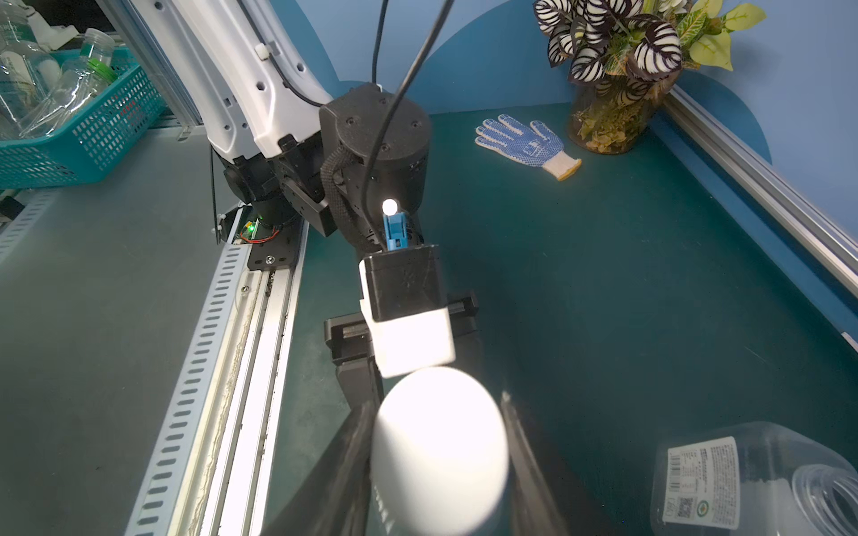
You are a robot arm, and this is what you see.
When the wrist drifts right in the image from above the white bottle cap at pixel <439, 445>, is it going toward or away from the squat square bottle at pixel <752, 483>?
toward
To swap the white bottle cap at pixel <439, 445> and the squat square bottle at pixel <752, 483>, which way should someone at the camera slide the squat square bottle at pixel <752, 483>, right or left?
left
